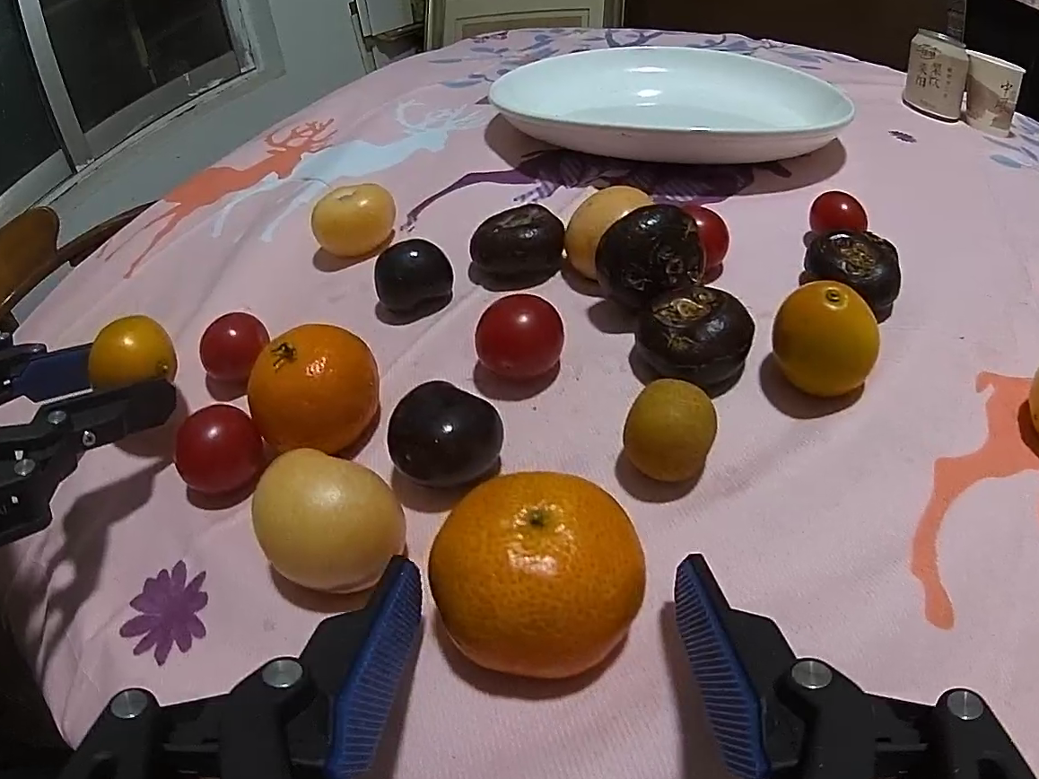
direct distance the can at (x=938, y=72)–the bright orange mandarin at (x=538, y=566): 597 mm.
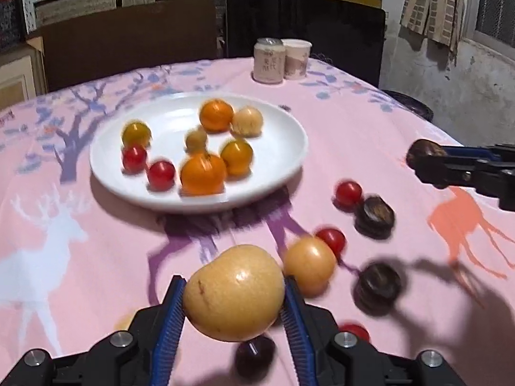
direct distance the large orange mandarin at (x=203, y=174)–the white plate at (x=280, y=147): 130 mm.
